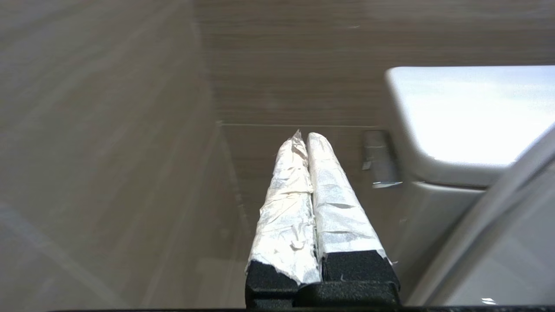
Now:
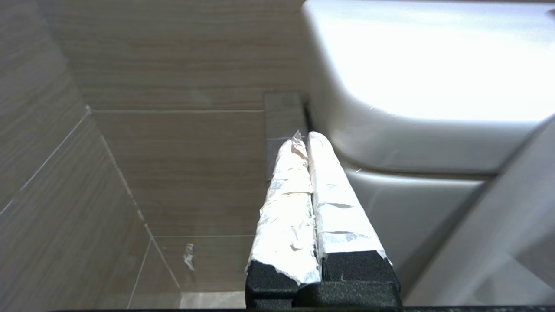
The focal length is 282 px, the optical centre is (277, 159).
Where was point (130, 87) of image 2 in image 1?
[250, 109]
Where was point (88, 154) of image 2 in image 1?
[219, 154]
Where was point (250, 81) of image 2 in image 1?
[336, 106]
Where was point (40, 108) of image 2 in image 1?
[204, 126]
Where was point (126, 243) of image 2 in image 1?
[232, 218]
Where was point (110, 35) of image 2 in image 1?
[244, 77]
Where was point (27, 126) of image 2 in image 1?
[200, 138]
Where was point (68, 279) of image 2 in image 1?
[210, 236]
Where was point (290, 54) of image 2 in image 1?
[369, 88]
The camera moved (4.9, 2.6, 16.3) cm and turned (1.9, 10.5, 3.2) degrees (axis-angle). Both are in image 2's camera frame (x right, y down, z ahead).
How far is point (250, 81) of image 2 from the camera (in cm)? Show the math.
Match in image 1: (336, 106)
Lens distortion: small
Corrected for the turn = (336, 106) rotated by (-1.9, -10.5, -3.2) degrees = (281, 115)
Shift in y = 115 - 81 = 34 px
Pixels from centre = 115 - 159 = -44 px
Depth = (focal length · move down - pixels from centre · move ahead) / shift = (282 · 2.6 - (-44) · 16.3) / 34 = (733.2 - (-717.2)) / 34 = 1450.4 / 34 = 42.7 cm
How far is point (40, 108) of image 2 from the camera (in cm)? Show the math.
Match in image 1: (204, 126)
Lens distortion: small
Corrected for the turn = (204, 126) rotated by (-1.9, -10.5, -3.2) degrees = (144, 139)
Shift in x = 144 - 40 = 104 px
Pixels from centre = 144 - 277 = -133 px
Depth = (focal length · move right - pixels from centre · move ahead) / shift = (282 · 4.9 - (-133) · 16.3) / 104 = (1381.8 - (-2167.9)) / 104 = 3549.7 / 104 = 34.1 cm
